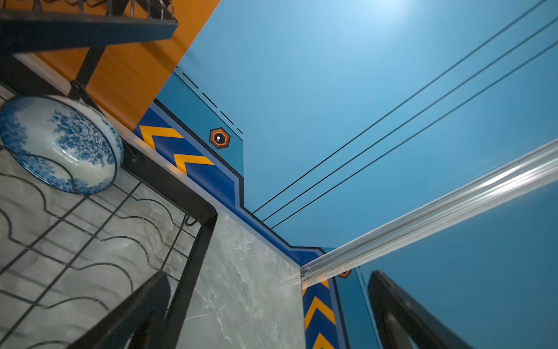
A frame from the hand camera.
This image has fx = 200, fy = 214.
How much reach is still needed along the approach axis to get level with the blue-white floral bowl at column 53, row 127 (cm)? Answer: Roughly 18.1 cm
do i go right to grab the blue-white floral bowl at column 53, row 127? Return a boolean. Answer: False
